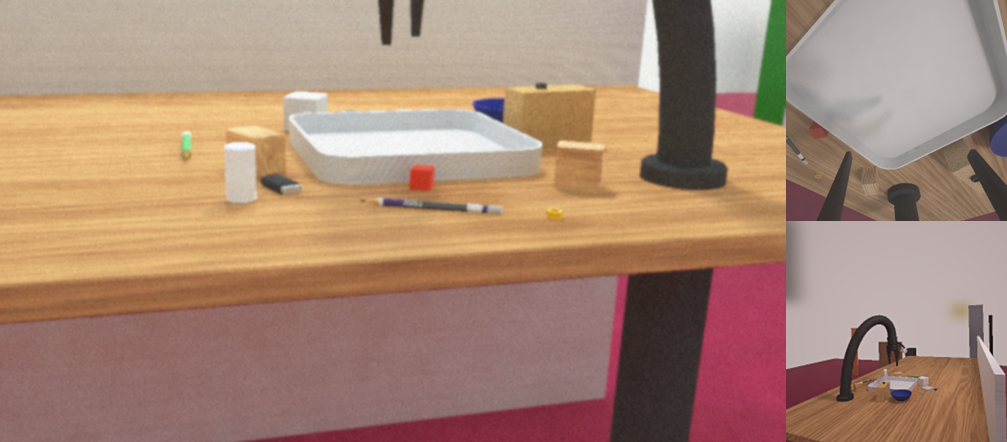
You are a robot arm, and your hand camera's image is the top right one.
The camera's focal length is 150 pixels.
Query: need distance the cube at [818, 131] to the nut at [974, 178]
Result: approximately 0.267m
Query: How far does the spot at [918, 140] lie from the point of view of this shot?
Result: approximately 0.288m
Query: Which object lies further away from the lens, the box at [961, 162] or the spot at [944, 34]?
Result: the box at [961, 162]
